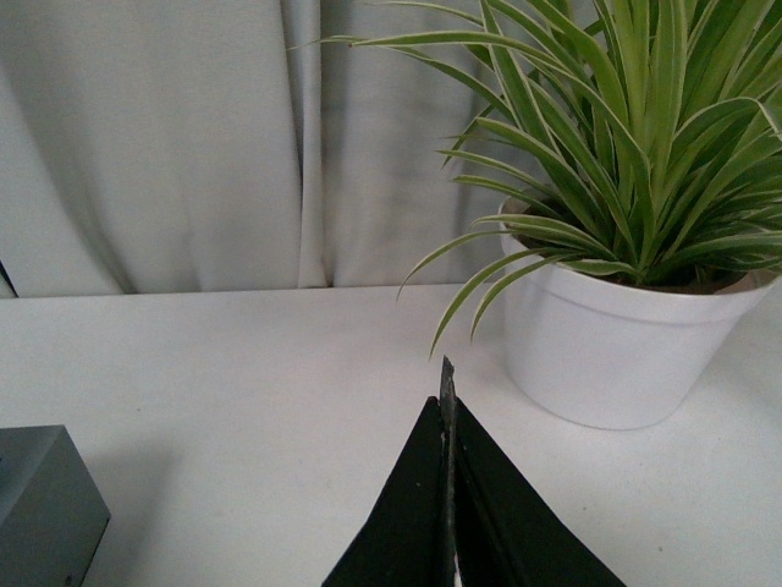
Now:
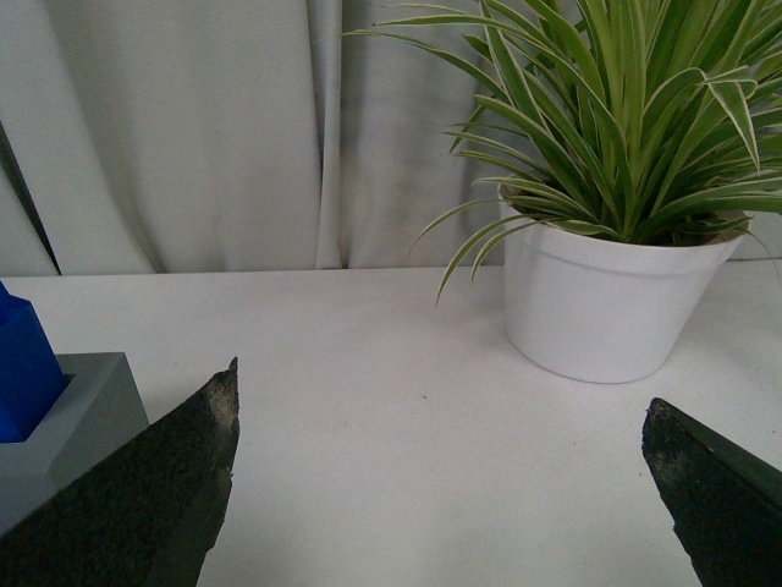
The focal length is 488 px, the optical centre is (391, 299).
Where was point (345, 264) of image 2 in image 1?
[330, 282]
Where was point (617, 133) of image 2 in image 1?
[640, 159]
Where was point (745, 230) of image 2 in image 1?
out of view
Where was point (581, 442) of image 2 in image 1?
[592, 505]
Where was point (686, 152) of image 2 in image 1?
[721, 184]
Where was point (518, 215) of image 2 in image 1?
[525, 252]
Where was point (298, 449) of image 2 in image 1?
[273, 519]
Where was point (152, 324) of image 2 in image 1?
[115, 357]
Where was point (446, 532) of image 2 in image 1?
out of view
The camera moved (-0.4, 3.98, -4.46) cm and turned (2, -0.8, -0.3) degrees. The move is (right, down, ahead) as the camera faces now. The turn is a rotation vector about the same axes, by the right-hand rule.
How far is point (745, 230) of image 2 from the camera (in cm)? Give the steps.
In image 1: out of view, so can't triangulate
Depth ≈ 32.3 cm
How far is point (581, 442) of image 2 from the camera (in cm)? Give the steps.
In image 1: (592, 505)
Lens distortion: small
Corrected for the turn = (592, 505) rotated by (-2, 0.8, 0.3) degrees = (602, 528)
Disparity in y = 528 - 442 = 86 px
Pixels from centre = 528 - 299 = 229 px
Depth = (focal length · move down - pixels from centre · move ahead) / disparity = (488 · 3.98 - 229 · (-4.46)) / 86 = (1942.24 - (-1021.34)) / 86 = 2963.58 / 86 = 34.5 cm
